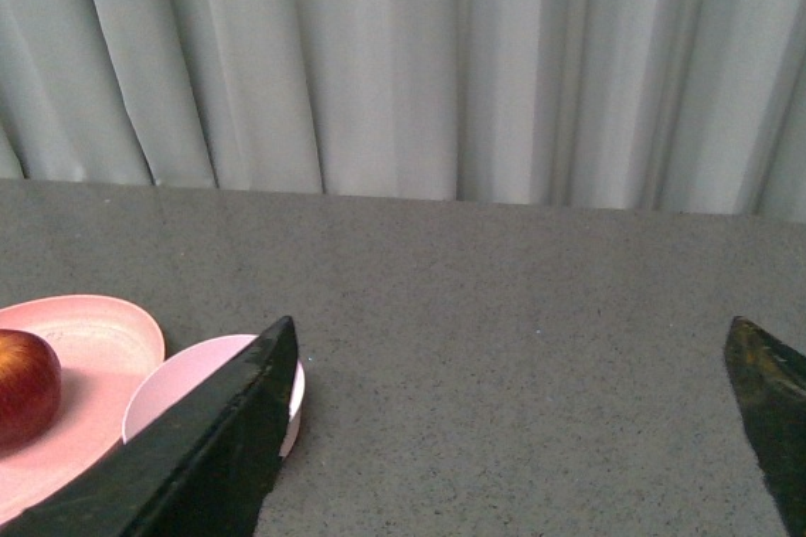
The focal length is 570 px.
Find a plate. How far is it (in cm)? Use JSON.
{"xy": [105, 339], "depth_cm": 50.6}
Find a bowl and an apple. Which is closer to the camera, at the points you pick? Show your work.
Bowl: at (203, 359), depth ≈ 44.1 cm
Apple: at (30, 363), depth ≈ 39.9 cm
Compare the depths: 39.9 < 44.1
Closer: apple
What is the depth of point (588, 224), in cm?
68.1
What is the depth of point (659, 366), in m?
0.48
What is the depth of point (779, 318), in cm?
53.6
